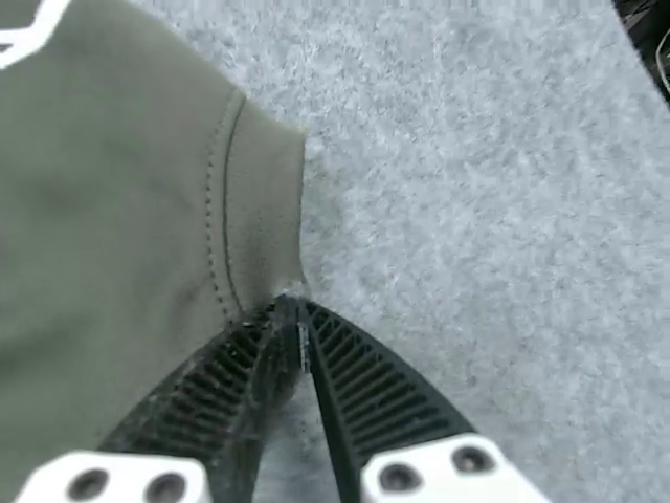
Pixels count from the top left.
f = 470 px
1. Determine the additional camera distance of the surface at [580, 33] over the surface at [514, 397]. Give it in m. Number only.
0.029
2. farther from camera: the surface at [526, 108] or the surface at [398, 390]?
surface at [526, 108]
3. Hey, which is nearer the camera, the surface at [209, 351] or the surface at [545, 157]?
surface at [209, 351]
